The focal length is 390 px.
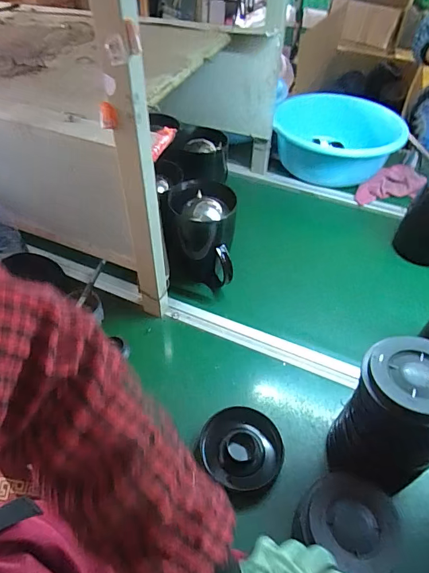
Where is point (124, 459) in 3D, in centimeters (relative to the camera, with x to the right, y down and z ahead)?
(-6.1, 11.7, 26.8)

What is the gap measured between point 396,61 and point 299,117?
1048mm

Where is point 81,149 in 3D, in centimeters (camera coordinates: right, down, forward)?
(-20.7, -21.2, 61.1)

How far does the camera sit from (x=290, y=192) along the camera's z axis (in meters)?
1.105

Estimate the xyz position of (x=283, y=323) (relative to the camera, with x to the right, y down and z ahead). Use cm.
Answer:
(13.8, 7.4, 78.8)

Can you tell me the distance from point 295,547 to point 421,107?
150.4 cm

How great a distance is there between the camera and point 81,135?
596mm

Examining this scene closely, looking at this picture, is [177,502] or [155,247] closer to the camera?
[177,502]

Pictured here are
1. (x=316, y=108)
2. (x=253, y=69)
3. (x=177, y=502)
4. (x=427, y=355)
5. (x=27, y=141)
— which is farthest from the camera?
(x=316, y=108)

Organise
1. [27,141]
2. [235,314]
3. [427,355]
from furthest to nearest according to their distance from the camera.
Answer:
[235,314]
[27,141]
[427,355]

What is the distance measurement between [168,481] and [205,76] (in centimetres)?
91.5

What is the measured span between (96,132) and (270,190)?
621mm

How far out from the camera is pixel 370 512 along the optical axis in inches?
19.26

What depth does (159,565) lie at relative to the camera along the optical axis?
0.258 meters

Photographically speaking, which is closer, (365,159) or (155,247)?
(155,247)

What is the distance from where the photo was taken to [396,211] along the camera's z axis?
3.371ft

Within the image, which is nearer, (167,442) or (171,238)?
(167,442)

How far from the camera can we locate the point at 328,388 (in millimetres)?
671

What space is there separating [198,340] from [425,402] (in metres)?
0.404

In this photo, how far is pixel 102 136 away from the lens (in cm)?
58.8

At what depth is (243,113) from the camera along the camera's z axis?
1.013 m

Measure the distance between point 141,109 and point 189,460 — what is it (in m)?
0.417

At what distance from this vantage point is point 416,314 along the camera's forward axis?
75.6 centimetres
